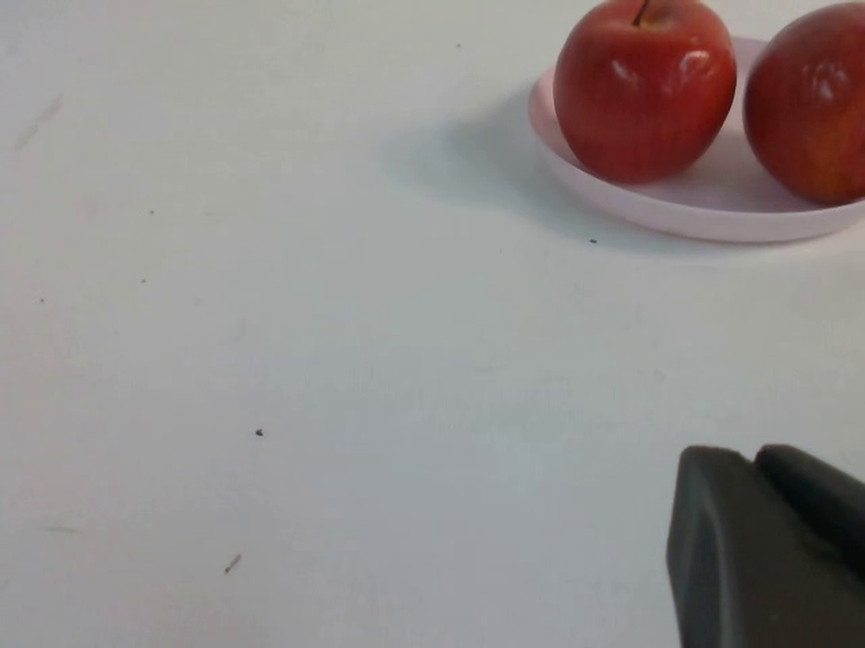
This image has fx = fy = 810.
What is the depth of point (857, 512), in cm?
9.1
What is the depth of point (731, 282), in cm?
33.6
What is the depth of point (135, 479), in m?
0.273
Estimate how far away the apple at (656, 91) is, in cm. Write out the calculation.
Real size ≈ 7.7 cm
Endpoints: (554, 91), (734, 91)
Size in the image = 734 − 554 = 180 px
Distance from the camera = focal length × real size ÷ size in the image = 810 × 7.7 ÷ 180 = 34.6 cm
